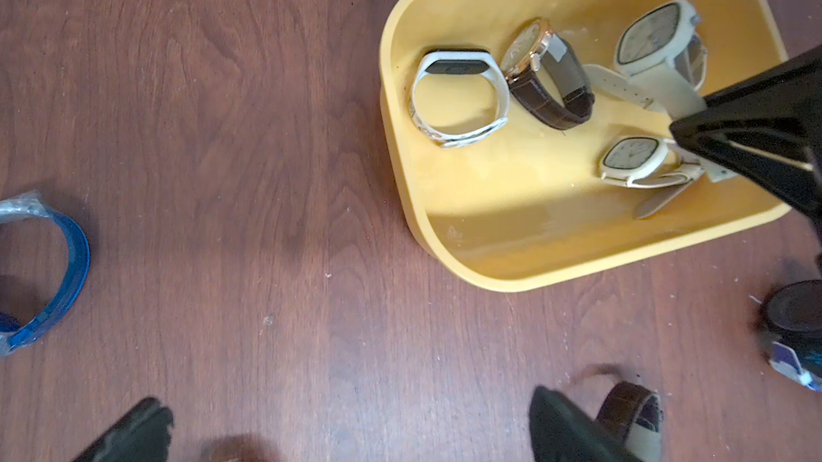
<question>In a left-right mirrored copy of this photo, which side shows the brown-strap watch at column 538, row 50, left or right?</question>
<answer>left</answer>
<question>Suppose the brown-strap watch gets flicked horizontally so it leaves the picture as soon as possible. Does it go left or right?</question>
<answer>right</answer>
